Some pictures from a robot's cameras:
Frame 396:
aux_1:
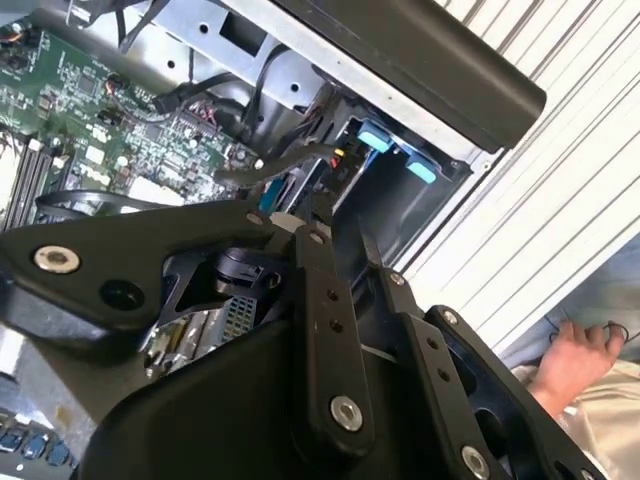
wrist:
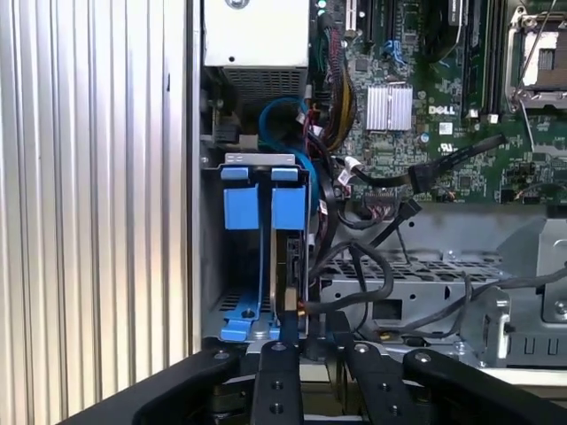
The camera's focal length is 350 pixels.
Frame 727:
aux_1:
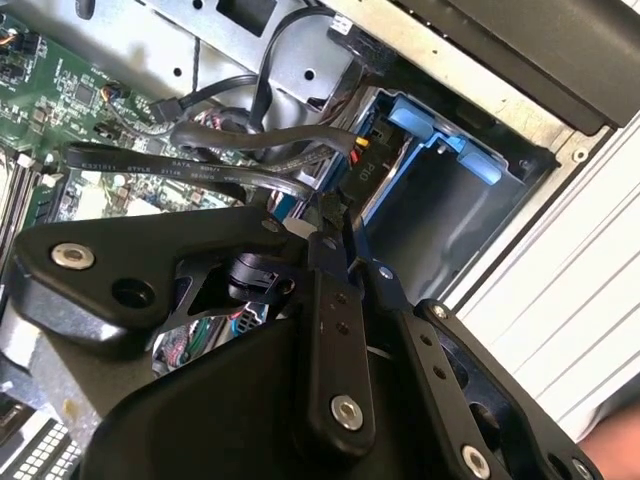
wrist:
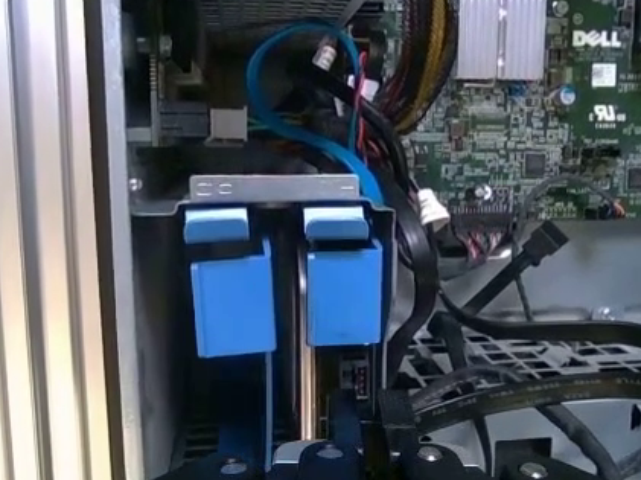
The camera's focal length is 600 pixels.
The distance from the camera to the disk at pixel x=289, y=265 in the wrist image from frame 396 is 23.0 cm.
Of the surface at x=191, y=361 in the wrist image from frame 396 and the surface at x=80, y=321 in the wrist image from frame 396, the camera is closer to the surface at x=191, y=361 in the wrist image from frame 396.
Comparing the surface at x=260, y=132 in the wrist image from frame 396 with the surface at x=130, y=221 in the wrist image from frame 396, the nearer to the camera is the surface at x=260, y=132 in the wrist image from frame 396.
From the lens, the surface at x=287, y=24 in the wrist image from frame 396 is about 20.4 cm away.
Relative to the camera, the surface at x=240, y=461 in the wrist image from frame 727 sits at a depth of 11.3 cm.
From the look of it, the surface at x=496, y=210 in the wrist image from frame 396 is 36.6 cm from the camera.
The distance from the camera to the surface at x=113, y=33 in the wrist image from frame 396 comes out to 36.7 cm.
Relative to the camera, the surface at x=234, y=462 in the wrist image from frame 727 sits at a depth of 11.2 cm.
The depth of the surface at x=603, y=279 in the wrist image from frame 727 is 33.5 cm.
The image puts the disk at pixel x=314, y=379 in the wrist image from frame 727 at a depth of 17.2 cm.
